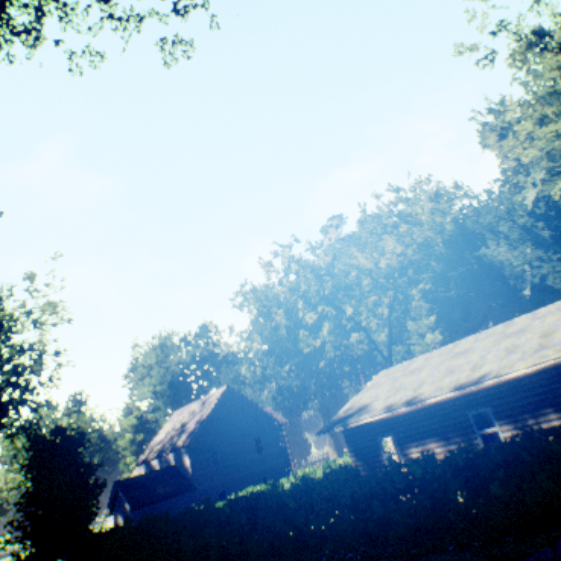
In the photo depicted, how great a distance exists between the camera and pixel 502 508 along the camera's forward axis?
9.17 metres

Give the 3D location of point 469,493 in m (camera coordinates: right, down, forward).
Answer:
(3.60, 3.97, 9.58)

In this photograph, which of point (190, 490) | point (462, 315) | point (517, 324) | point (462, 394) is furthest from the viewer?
point (462, 315)

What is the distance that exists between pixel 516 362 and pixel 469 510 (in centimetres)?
953

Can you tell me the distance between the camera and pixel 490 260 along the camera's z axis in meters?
62.8

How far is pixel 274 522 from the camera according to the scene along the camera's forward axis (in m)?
13.8

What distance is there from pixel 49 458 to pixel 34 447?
1276 mm

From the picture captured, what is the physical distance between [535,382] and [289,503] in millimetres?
10133

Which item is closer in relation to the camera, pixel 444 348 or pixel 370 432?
pixel 370 432

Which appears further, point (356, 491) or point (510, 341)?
point (510, 341)

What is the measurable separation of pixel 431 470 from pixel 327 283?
105ft

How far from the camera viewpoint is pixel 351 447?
24.5 m

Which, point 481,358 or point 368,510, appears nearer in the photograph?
point 368,510

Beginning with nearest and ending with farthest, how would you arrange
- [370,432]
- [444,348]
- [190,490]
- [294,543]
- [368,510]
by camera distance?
[368,510] → [294,543] → [370,432] → [444,348] → [190,490]

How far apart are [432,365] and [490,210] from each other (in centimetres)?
3930

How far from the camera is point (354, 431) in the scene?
24381 mm

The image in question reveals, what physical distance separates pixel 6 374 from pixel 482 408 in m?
38.4

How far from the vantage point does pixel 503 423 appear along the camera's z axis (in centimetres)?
1869

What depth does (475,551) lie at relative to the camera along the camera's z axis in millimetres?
6378

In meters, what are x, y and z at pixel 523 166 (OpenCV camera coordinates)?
(32.74, -15.43, 62.47)

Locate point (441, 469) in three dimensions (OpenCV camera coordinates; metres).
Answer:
(3.49, 3.98, 10.81)

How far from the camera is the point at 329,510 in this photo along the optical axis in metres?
12.7

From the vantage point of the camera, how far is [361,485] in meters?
11.8
